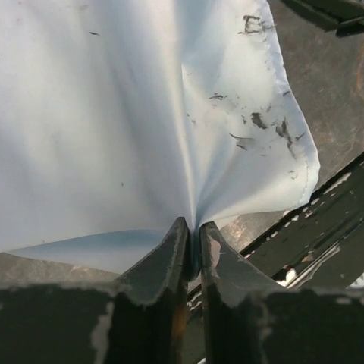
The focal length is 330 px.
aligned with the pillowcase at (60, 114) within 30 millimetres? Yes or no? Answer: no
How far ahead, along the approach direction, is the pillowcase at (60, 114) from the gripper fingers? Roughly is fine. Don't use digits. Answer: eighty-six millimetres
